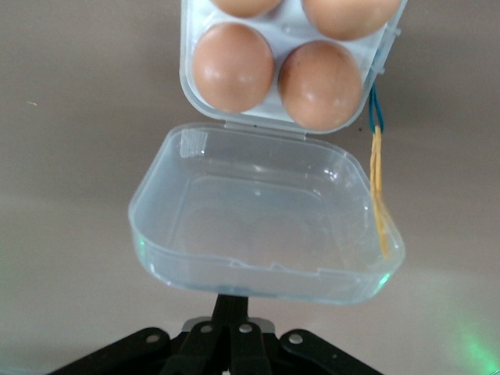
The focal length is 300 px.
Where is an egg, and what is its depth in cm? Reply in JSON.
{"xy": [320, 77], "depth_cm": 14.6}
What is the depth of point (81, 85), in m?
0.197
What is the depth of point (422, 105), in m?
0.206
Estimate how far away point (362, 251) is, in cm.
15.4
